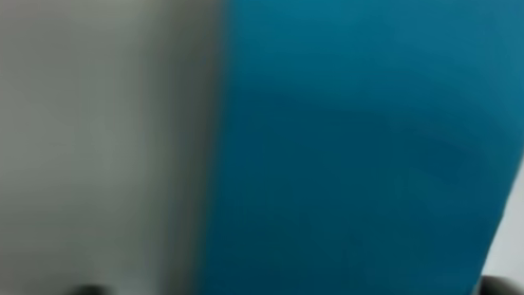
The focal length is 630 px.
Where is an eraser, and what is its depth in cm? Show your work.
Location: (378, 183)
Edge pixels: (216, 165), (507, 197)
Size in the image = √((507 − 216)² + (197 − 165)²) = 293 px
Physical size ≈ 5.4 cm
Distance from the camera = focal length × physical size / size in the image = 630 × 5.4 / 293 = 11.6 cm
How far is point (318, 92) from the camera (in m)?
0.113
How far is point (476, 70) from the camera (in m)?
0.113
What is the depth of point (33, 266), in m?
0.130
